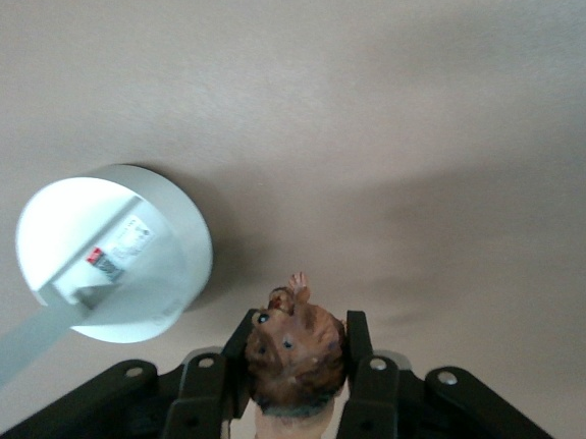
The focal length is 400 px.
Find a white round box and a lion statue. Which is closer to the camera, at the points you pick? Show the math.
White round box: pixel (117, 255), depth ~ 26.2 cm
Lion statue: pixel (297, 350), depth ~ 11.9 cm
Compare the depths: 11.9 < 26.2
Answer: lion statue
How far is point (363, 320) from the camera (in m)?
0.152
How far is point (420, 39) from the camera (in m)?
0.228
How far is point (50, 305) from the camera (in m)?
0.264
